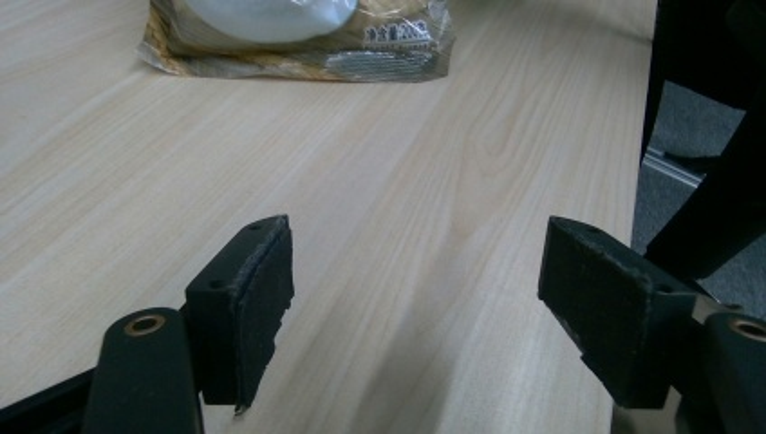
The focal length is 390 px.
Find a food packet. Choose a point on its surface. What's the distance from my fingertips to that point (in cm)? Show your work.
Where the fingertips would meet: at (416, 243), depth ≈ 11.4 cm
Food packet: at (304, 40), depth ≈ 18.6 cm
Forward = object depth − fingertip depth = 18.6 − 11.4 = 7.2 cm
Right of the fingertips ≈ -4.7 cm
Down from the fingertips ≈ -9.1 cm
Straight-line distance = √(forward² + right² + down²) = √(7.2² + (-4.7)² + (-9.1)²) = 12.5 cm
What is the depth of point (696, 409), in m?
0.06
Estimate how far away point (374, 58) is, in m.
0.19
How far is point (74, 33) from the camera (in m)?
0.18
